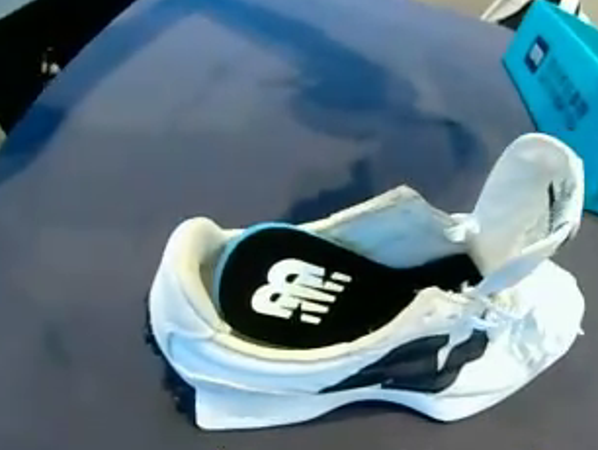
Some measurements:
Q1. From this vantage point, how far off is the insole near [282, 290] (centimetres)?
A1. 19.6

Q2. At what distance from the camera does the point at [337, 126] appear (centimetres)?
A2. 41.5

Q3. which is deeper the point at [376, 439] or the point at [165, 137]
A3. point at [165, 137]

